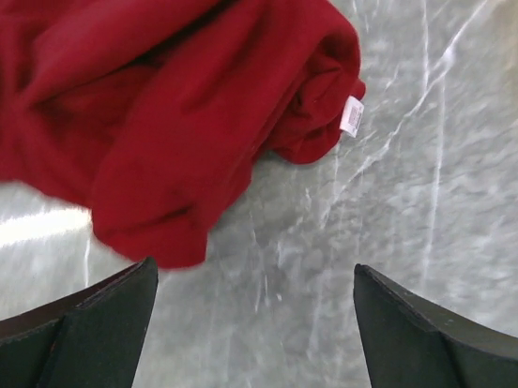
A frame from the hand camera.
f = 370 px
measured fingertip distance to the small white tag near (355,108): 181 mm
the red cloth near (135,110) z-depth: 193 mm
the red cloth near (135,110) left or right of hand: Left
